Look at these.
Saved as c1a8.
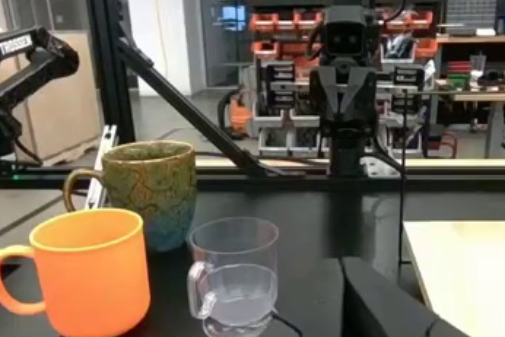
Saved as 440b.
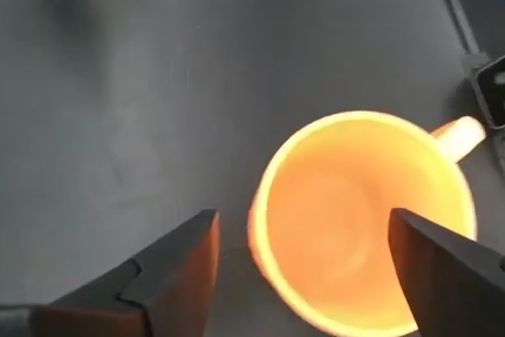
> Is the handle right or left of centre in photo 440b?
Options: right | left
right
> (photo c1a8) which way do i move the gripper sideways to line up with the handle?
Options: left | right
left
